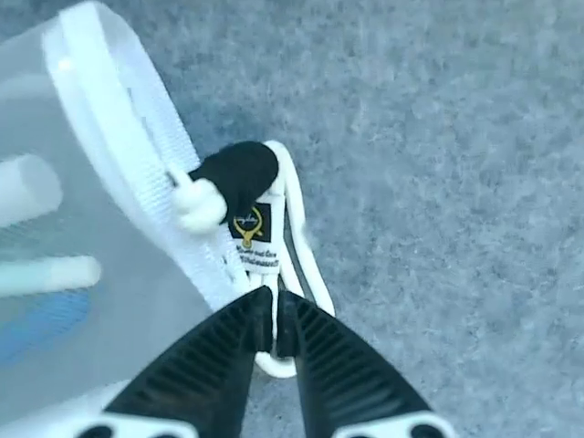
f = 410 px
Q1. Tell me the distance between the camera and point (349, 253).
A1. 16.6 cm

Q2. Estimate the camera's range to point (362, 401).
A2. 8.2 cm

Q3. What's the z-distance of point (46, 148) from the camera?
A3. 14.8 cm

Q4. Along the viewing direction, how far away is point (553, 363)?
A4. 17.8 cm

Q5. How far from point (553, 363) is point (349, 253)?
A5. 10.3 cm

Q6. How far apart are point (362, 401) and point (175, 418) in real space, point to point?
A6. 3.6 cm

